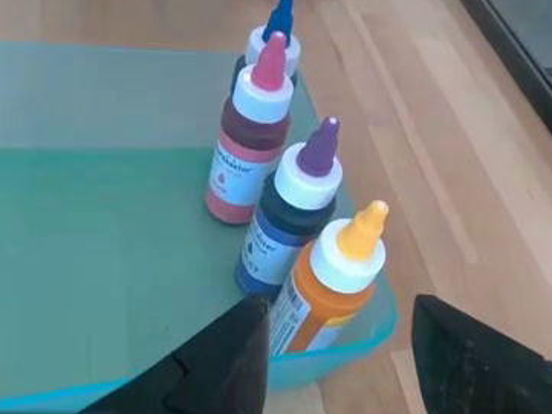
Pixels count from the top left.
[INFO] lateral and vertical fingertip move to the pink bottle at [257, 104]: Left: 2.7 cm, up: 3.4 cm
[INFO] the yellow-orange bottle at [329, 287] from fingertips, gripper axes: Right: 0.4 cm, down: 3.1 cm, forward: 8.4 cm
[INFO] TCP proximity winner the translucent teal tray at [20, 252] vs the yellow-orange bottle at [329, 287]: The yellow-orange bottle
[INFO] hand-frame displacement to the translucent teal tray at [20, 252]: Left: 15.2 cm, down: 4.0 cm, forward: 14.3 cm
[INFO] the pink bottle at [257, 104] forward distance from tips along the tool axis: 14.6 cm
